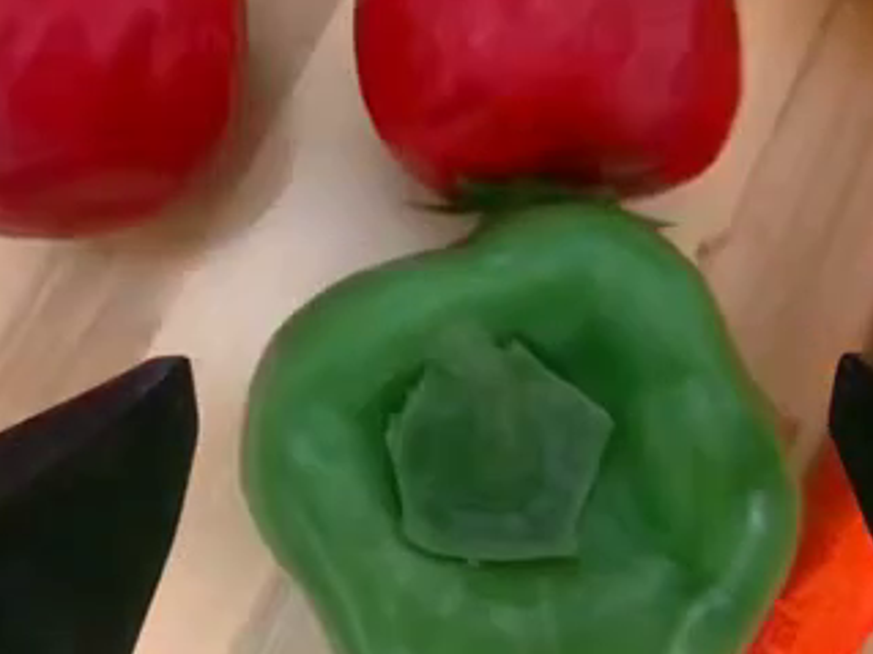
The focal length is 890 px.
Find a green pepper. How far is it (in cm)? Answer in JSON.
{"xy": [518, 485], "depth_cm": 11.5}
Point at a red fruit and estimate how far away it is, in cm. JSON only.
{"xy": [548, 36], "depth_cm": 13.6}
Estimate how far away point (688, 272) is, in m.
0.12
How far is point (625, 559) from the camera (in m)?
0.12
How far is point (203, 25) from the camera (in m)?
0.14
